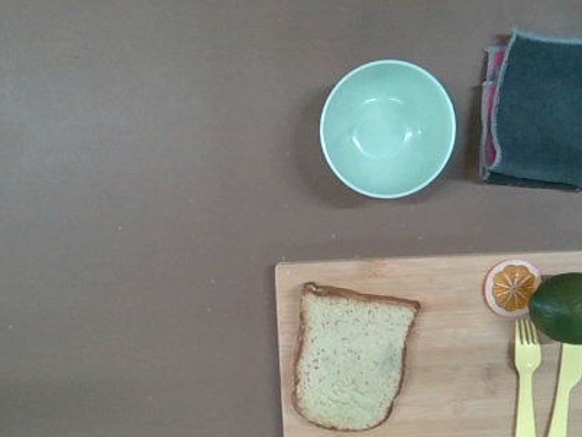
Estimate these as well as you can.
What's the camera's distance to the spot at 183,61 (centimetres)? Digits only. 55.0
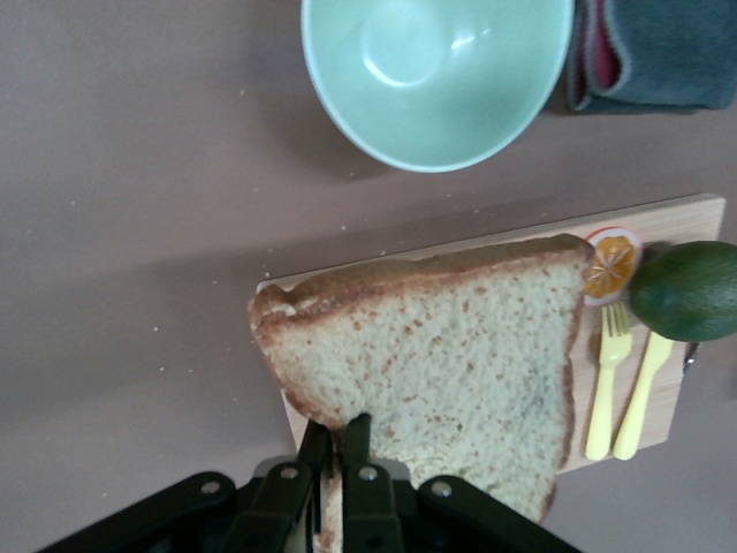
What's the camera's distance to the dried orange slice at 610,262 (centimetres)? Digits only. 30.4
